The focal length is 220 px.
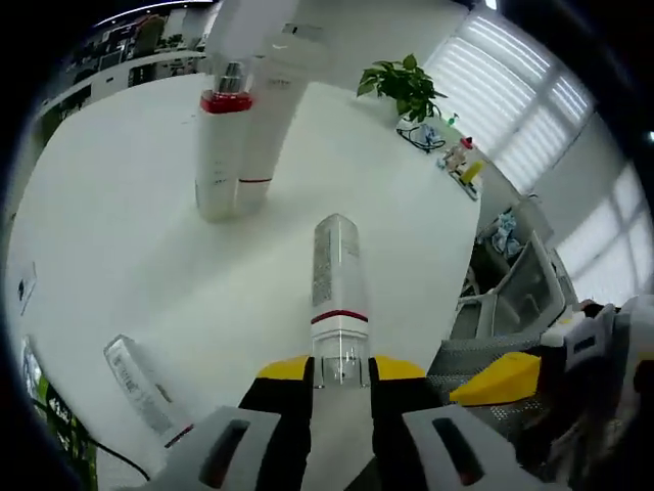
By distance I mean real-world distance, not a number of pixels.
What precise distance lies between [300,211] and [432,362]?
0.794 feet

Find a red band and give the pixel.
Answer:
(339, 313)

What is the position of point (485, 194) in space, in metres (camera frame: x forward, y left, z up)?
(1.774, -1.531, 0.666)

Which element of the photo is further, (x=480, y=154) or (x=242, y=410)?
(x=480, y=154)

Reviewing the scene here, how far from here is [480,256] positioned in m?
1.372

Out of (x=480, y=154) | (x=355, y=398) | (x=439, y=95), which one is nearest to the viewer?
(x=355, y=398)

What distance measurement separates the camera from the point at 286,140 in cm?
34.9

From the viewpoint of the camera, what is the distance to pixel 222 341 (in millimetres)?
143

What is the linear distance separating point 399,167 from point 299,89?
1.343ft

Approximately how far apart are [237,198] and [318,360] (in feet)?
0.573

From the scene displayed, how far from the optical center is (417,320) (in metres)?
0.237

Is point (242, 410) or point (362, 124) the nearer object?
point (242, 410)

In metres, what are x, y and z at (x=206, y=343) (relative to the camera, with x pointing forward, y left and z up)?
(0.136, 0.101, -0.064)

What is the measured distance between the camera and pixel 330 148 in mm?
397

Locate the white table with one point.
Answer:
(123, 256)

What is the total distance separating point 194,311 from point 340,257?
0.126 m

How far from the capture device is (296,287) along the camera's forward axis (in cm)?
19.8

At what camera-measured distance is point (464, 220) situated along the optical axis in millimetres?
511

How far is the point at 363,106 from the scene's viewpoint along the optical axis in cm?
86.7
